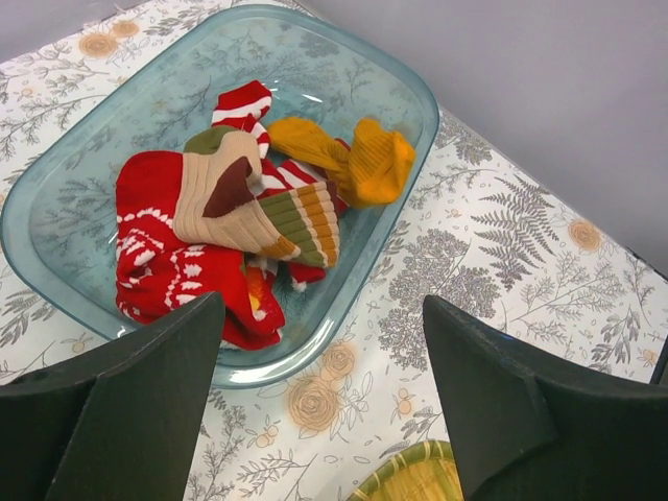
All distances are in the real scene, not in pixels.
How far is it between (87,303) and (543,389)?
268mm

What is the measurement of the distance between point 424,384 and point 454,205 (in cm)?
20.0

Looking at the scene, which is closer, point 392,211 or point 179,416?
point 179,416

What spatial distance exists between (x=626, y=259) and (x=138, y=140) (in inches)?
21.55

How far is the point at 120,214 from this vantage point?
358 millimetres

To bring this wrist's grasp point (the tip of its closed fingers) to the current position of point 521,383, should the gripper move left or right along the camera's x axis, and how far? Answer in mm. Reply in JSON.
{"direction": "right", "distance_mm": 36}

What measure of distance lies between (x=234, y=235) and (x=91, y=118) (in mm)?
157

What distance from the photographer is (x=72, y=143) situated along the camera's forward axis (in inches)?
12.07

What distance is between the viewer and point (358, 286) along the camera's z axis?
29.8 centimetres

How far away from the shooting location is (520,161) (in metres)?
0.506

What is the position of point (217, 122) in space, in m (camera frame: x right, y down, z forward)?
(-0.110, -0.133, 0.413)

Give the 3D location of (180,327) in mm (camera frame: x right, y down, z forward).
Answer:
(-38, 19, 108)

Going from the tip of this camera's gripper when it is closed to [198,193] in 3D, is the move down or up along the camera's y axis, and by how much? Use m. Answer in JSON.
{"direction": "up", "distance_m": 0.067}

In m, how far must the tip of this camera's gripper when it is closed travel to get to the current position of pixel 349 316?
0.224

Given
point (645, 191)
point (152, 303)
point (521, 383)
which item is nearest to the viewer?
point (521, 383)

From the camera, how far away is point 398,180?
0.330 metres

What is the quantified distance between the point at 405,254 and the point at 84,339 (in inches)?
11.48

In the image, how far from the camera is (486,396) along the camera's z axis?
0.088 m

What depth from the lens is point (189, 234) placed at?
29.0 centimetres

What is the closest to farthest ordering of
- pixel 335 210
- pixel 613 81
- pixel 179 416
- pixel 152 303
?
pixel 179 416, pixel 152 303, pixel 335 210, pixel 613 81

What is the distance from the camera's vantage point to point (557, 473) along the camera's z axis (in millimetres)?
64

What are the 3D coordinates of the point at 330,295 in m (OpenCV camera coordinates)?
(0.003, 0.032, 0.311)

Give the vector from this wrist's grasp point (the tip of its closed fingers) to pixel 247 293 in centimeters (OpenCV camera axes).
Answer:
(-5.1, 0.9, 12.8)

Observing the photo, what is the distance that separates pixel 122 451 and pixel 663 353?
20.26 inches

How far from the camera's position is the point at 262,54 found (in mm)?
497

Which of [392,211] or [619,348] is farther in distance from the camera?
[619,348]
